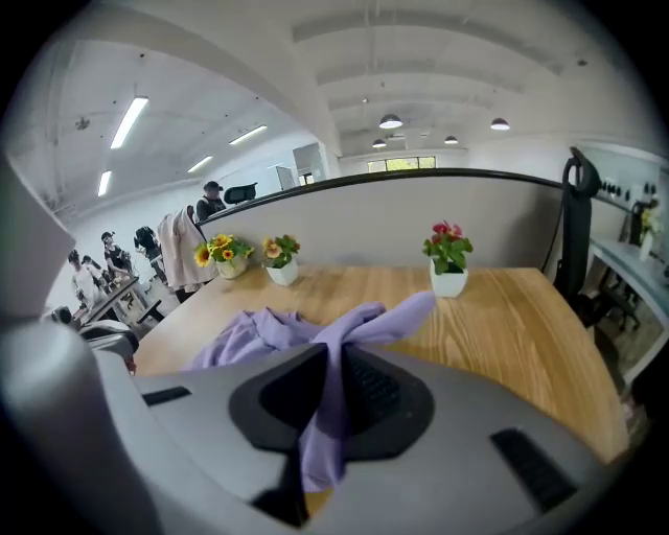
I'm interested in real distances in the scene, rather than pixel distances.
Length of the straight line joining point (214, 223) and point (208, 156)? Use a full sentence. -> From point (214, 223) to point (208, 156) it is 574.3 centimeters.
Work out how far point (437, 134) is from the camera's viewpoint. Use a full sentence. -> The range from the camera to point (437, 134) is 385.4 centimeters.
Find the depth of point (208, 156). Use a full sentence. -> The photo places point (208, 156) at a depth of 369.6 centimeters.
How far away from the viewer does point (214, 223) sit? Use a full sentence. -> The photo places point (214, 223) at a depth of 61.0 centimeters.
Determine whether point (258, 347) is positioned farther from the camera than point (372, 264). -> nope
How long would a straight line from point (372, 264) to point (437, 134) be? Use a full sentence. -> The segment joining point (372, 264) and point (437, 134) has a length of 657.5 centimeters.
